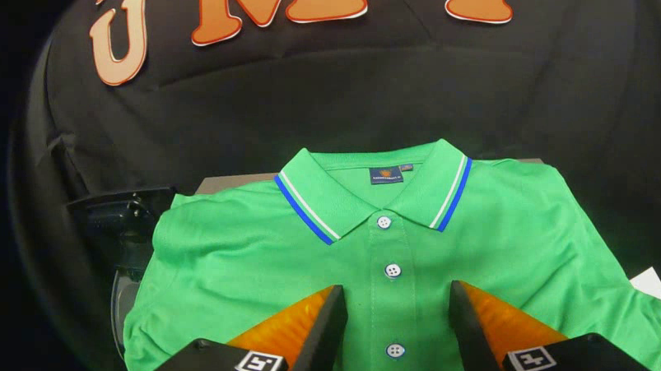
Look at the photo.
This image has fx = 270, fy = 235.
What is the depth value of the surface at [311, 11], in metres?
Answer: 0.433 m from the camera.
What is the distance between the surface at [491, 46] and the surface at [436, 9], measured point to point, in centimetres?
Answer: 15.8 cm or so.
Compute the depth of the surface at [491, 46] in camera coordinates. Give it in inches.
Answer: Its depth is about 17.4 in.
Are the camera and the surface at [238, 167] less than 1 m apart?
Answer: Yes
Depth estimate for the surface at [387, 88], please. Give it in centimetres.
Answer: It's roughly 54.2 cm from the lens.
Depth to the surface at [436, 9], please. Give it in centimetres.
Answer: 40.6 cm, roughly.
